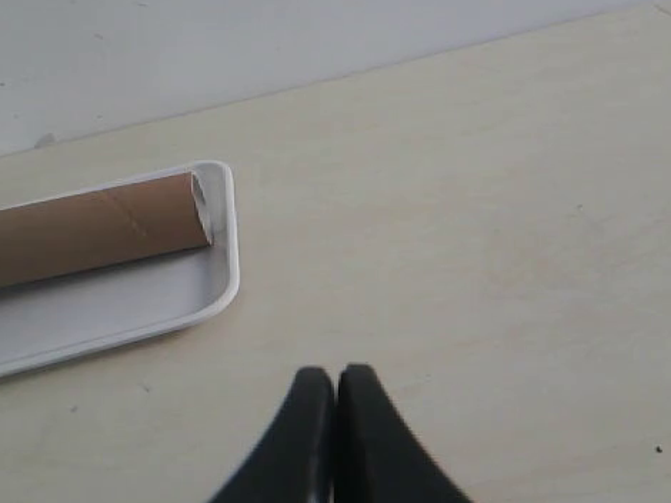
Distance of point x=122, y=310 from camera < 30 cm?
No
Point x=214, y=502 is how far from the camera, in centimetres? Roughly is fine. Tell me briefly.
The depth of point x=214, y=502 is 8 cm.
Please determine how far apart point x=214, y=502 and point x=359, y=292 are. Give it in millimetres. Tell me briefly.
As the crow flies, point x=214, y=502 to point x=359, y=292 is 351 mm.
